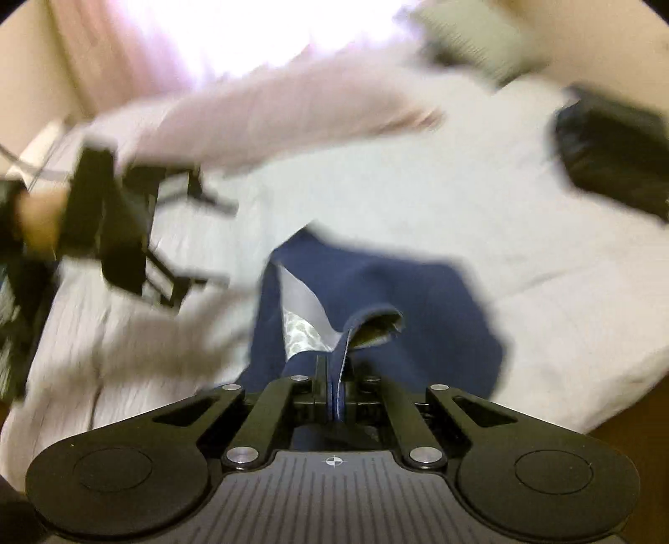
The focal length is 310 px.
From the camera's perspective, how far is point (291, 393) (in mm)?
90

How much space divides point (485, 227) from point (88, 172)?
0.500 meters

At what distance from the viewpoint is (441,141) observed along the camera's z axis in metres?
0.553

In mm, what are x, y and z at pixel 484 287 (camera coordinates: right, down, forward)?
(202, -3, 364)

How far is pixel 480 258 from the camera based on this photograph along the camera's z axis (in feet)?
1.281

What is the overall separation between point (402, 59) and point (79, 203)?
1.028m

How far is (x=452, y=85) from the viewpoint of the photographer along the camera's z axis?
65.2 cm

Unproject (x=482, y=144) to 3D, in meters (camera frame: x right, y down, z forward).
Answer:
(0.319, -0.301, 0.534)

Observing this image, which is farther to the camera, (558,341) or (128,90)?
(128,90)

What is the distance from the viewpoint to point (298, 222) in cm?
48.3

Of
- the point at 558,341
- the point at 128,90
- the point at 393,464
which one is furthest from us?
the point at 128,90

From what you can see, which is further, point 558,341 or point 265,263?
point 265,263

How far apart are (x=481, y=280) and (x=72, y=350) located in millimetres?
649

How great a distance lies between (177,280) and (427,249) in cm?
32.0

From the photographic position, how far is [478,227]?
1.384ft

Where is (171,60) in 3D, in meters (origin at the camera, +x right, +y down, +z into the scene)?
(-0.832, -1.219, 1.157)

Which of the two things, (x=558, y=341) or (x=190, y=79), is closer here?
(x=558, y=341)

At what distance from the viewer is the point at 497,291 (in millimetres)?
359

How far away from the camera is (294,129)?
0.588 meters

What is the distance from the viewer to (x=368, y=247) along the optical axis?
0.429 metres

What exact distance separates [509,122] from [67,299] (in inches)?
40.57

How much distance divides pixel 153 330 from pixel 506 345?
0.459m

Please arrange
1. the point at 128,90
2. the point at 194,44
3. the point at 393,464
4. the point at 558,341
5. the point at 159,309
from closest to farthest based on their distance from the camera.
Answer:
the point at 393,464
the point at 558,341
the point at 159,309
the point at 194,44
the point at 128,90
